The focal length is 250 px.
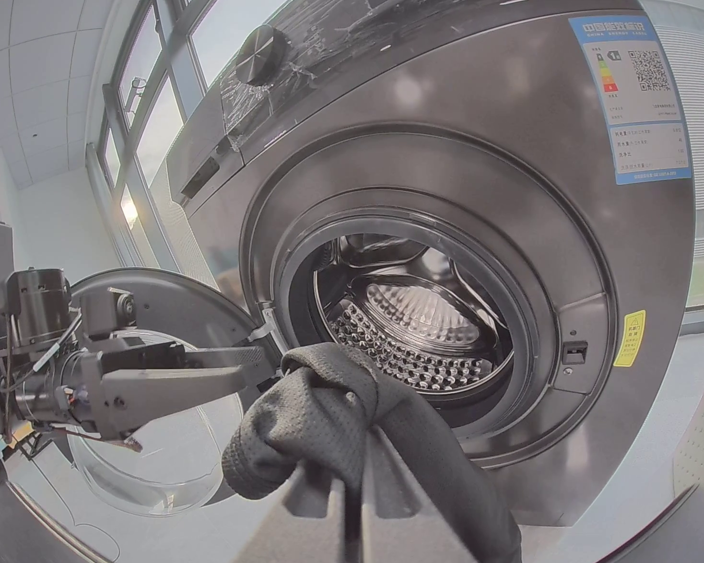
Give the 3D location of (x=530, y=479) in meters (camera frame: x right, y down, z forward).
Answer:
(0.253, 0.275, 0.241)

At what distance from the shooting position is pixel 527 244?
0.536ft

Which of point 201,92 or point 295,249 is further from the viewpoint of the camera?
point 201,92

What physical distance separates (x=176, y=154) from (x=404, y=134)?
0.36 m

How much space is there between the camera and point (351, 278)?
64.8 cm

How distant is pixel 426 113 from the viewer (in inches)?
5.96

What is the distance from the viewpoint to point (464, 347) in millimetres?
552

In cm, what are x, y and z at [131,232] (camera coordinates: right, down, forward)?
(-291.3, -67.3, 259.1)

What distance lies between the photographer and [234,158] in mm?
256

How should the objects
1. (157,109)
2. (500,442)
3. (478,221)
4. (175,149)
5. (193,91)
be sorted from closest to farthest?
(478,221)
(500,442)
(175,149)
(193,91)
(157,109)

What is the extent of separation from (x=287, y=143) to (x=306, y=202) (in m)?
0.06

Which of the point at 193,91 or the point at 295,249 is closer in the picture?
the point at 295,249

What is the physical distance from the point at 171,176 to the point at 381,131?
0.37 metres

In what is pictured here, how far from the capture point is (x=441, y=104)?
0.470 ft

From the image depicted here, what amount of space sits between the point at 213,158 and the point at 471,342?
23.91 inches

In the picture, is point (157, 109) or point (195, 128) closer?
point (195, 128)

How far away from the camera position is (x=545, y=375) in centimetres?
19.1

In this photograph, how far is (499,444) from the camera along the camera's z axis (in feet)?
0.82

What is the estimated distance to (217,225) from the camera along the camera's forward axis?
0.33 metres

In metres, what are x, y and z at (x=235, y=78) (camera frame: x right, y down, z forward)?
(-0.124, -0.221, 0.208)

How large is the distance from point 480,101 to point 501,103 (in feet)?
0.05

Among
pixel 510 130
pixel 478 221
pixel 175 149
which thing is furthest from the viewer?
pixel 175 149

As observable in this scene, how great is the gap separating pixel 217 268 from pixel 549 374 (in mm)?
475
